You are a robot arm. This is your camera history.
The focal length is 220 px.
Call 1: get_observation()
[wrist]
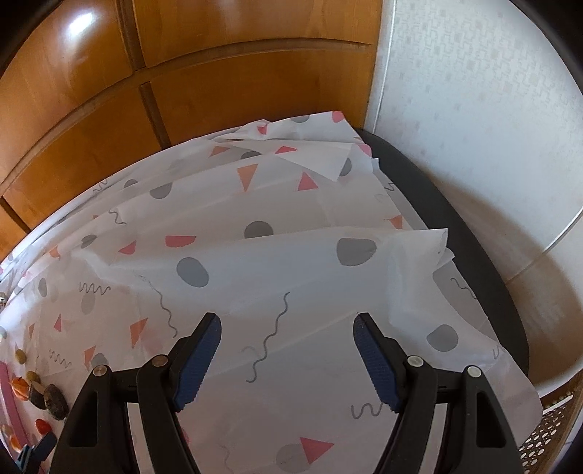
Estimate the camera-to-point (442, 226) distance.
~24.4 centimeters
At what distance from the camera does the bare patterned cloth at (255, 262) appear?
~17.5 centimeters
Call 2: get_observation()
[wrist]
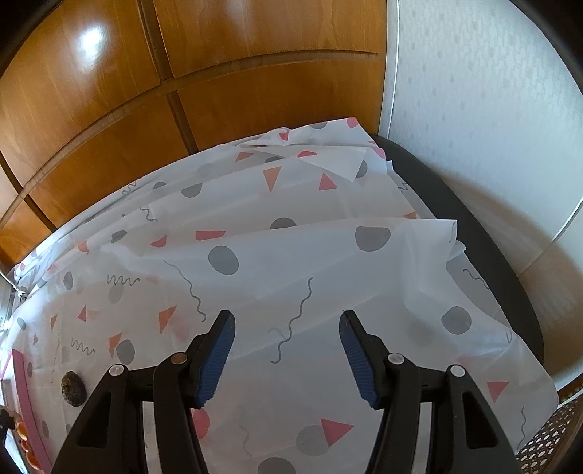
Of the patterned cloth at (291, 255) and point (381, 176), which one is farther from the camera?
point (381, 176)
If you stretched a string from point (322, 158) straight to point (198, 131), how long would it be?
~21.1 centimeters
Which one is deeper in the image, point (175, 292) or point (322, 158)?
point (322, 158)
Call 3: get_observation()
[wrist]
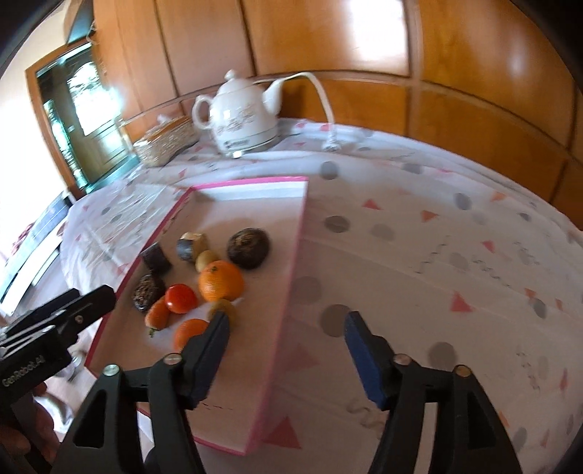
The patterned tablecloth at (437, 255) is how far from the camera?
~21.4 centimeters
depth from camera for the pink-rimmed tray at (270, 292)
~20.5 centimeters
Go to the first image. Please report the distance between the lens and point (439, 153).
~27.2 centimeters
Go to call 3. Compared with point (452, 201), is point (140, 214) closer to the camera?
nope
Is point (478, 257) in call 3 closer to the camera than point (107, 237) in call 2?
yep
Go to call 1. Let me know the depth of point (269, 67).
~24.9 centimeters
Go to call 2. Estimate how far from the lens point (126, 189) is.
~31.5 centimeters
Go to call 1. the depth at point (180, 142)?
~30.0 centimeters
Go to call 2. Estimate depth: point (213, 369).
~7.9 centimeters
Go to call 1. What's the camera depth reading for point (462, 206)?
~26.6 centimeters
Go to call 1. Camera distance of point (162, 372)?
~6.4 centimeters
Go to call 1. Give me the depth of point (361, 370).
~16.2 centimeters
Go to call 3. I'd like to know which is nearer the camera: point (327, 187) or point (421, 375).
point (421, 375)
